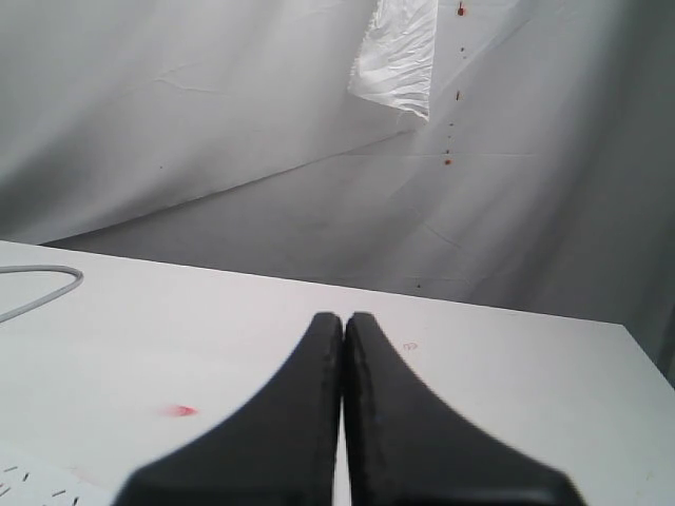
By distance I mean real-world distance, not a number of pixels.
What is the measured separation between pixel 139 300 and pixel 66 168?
50.5 cm

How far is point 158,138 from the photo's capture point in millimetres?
959

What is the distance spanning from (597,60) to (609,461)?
0.645 m

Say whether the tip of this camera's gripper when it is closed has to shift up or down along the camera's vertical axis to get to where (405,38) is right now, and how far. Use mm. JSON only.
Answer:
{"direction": "up", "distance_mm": 329}

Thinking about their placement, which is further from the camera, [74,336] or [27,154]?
[27,154]

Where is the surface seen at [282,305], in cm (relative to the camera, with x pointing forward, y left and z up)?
(65.6, 6.9, -9.4)

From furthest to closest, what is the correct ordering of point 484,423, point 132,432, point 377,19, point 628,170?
point 628,170 > point 377,19 > point 484,423 > point 132,432

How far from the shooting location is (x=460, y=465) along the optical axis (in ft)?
0.192

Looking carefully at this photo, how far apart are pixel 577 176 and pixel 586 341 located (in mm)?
365

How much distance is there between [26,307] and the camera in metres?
0.591

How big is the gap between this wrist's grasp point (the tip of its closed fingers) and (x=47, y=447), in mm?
381

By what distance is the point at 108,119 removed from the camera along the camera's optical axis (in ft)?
3.133

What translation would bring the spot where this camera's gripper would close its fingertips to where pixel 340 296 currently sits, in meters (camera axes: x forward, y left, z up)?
(0.574, -0.003, -0.055)

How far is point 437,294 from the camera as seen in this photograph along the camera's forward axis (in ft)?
3.314

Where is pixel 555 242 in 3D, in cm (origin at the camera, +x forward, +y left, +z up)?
(95.3, -39.8, -2.3)

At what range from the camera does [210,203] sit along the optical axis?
3.271 feet

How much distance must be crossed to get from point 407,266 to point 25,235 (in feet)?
2.546

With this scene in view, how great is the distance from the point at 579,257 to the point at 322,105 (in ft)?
1.777

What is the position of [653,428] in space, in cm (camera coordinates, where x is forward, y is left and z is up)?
(49.3, -29.8, -18.6)

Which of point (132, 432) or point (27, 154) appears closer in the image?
point (132, 432)

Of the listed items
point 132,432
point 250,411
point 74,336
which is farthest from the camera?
point 74,336

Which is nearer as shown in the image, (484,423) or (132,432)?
(132,432)

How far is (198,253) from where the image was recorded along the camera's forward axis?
3.410 feet

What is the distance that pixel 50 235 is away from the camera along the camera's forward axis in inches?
41.85

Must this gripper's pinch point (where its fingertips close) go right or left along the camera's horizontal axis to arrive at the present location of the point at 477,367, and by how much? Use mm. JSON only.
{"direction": "right", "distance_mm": 150}

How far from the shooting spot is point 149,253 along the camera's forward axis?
1.052 meters

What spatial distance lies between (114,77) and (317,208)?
1.400 ft
